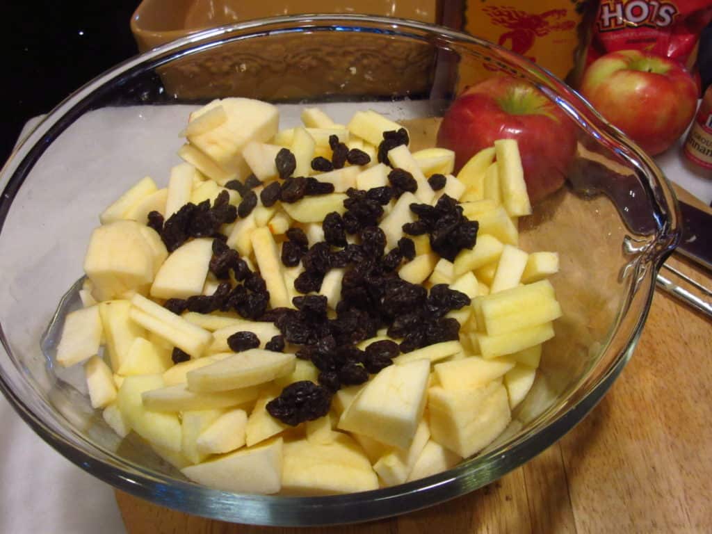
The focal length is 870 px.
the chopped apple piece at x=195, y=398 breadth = 1.7 cm
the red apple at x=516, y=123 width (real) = 8.0 cm
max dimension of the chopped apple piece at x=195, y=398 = 4.9 cm
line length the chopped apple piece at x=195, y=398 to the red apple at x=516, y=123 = 27.1 cm
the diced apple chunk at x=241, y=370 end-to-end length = 4.5 cm
